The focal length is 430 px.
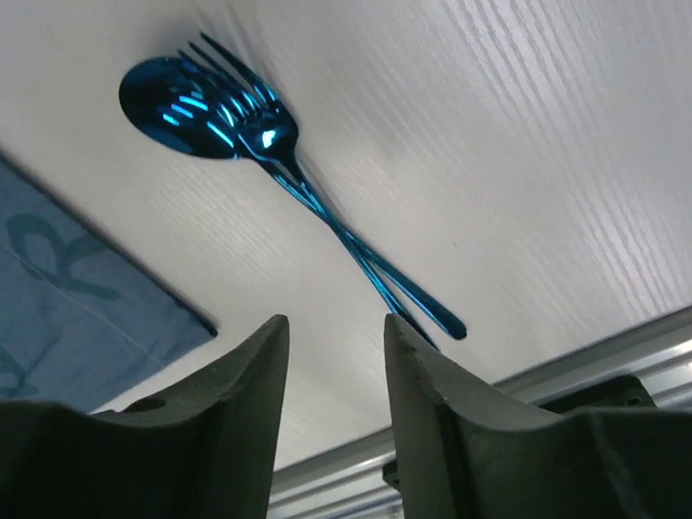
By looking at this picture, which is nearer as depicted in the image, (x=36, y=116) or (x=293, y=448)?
(x=36, y=116)

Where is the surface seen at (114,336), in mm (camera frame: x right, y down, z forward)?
(-143, 45, 259)

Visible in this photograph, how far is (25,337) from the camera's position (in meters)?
0.263

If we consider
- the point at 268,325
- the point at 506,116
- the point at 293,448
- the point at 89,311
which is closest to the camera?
the point at 268,325

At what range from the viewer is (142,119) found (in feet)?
0.528

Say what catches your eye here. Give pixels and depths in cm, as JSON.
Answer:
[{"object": "spoon", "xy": [173, 108], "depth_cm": 16.0}]

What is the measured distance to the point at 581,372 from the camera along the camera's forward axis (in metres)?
0.264

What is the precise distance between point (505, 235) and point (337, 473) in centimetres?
25.0

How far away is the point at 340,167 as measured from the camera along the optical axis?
19.0 centimetres

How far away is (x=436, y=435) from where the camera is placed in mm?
69

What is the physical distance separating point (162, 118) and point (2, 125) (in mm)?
82

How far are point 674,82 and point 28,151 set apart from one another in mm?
274

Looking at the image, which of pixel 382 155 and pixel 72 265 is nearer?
pixel 382 155

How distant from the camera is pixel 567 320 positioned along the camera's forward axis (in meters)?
0.242

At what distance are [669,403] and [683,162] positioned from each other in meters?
0.181

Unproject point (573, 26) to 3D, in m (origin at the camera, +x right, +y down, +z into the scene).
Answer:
(0.084, -0.087, 0.154)

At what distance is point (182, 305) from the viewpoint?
242 mm

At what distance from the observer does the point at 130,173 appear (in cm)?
19.5
